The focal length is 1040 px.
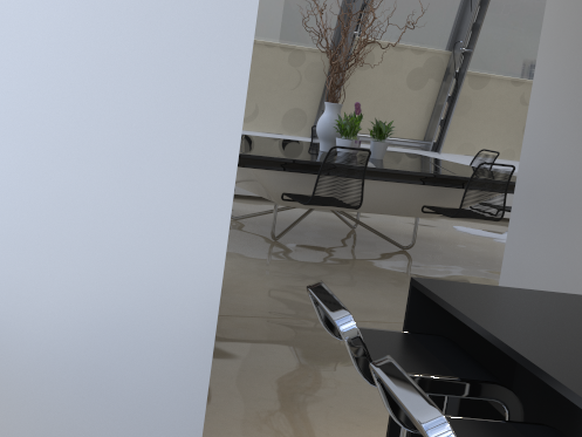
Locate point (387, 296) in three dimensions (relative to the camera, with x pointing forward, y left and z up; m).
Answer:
(6.96, -0.64, -0.52)

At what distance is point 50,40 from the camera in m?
2.95

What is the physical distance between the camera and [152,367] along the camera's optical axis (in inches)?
124

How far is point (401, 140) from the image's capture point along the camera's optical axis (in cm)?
1241

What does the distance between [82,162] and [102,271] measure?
1.08 feet

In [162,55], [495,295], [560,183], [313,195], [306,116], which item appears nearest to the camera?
[495,295]

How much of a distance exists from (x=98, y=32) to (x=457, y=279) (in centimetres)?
551

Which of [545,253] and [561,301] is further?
[545,253]

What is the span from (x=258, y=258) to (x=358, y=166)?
1076mm

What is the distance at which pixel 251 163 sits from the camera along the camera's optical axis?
776cm

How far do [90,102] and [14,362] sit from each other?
810mm

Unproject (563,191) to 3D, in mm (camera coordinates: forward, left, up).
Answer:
(5762, -1490, 147)

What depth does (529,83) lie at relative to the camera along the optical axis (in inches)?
503

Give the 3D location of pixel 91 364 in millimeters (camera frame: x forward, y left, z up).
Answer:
(3111, 602, -442)

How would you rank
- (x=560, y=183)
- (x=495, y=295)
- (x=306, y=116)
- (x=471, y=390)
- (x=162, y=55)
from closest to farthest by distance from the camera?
(x=471, y=390)
(x=495, y=295)
(x=162, y=55)
(x=560, y=183)
(x=306, y=116)

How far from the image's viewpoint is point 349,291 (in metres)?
6.98

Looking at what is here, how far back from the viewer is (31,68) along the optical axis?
295 centimetres

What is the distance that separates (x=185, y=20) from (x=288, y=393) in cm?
201

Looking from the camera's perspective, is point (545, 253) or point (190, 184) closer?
point (190, 184)

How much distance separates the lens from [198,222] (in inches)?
122

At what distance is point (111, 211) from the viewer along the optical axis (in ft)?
10.0

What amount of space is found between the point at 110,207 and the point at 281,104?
28.9 ft
